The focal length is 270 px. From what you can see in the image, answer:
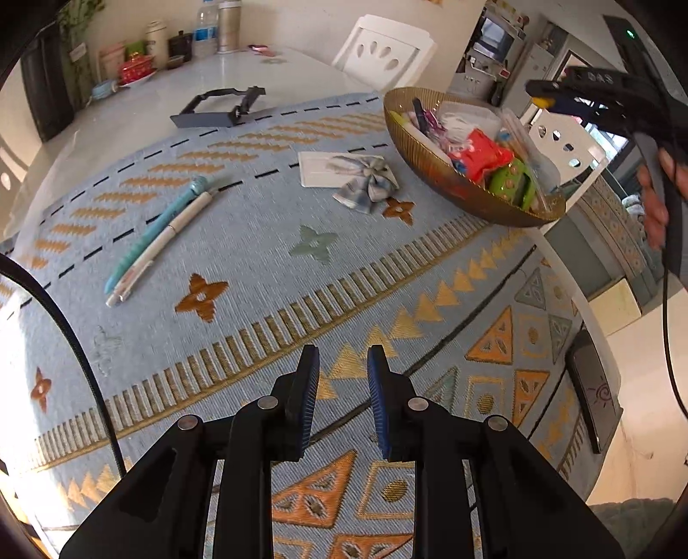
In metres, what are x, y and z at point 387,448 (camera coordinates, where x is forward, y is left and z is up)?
(0.066, -0.014, -0.047)

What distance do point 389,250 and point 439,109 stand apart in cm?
22.6

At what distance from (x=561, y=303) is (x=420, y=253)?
8.46 inches

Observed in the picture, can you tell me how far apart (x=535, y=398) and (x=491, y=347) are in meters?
0.077

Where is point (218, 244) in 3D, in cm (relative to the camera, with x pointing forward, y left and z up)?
(20.0, 10.1, 3.5)

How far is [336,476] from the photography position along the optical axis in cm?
13.8

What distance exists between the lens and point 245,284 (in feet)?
0.619

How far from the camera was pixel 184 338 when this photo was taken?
0.161 m

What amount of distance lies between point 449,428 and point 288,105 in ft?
1.424

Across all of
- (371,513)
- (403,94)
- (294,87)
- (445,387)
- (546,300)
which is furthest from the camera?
(294,87)

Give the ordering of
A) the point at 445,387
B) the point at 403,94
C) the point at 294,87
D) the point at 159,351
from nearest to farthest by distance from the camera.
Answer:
the point at 159,351 → the point at 445,387 → the point at 403,94 → the point at 294,87

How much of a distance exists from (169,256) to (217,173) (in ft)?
0.357

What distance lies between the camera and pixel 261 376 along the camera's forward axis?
16.1 cm

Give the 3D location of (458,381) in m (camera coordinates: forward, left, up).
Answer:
(0.183, -0.092, -0.074)

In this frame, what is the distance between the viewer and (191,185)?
8.18 inches

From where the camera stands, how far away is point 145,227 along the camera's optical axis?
0.637ft

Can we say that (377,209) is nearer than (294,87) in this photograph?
Yes

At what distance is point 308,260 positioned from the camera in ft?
0.683

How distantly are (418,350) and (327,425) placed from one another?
0.285 feet

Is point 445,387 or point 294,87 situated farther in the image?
point 294,87

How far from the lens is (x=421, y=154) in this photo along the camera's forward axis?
0.213m

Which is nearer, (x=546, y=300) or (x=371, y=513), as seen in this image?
(x=371, y=513)

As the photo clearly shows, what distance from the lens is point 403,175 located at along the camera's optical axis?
0.287m
